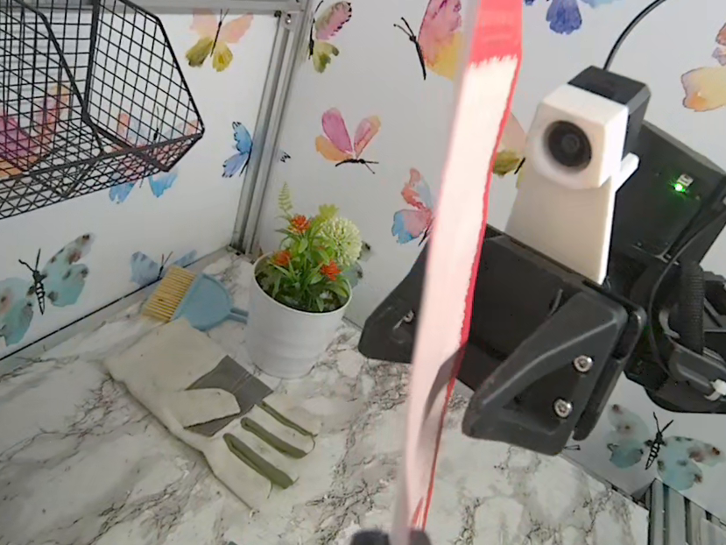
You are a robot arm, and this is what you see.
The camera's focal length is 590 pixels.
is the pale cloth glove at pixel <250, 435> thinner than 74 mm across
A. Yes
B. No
B. No

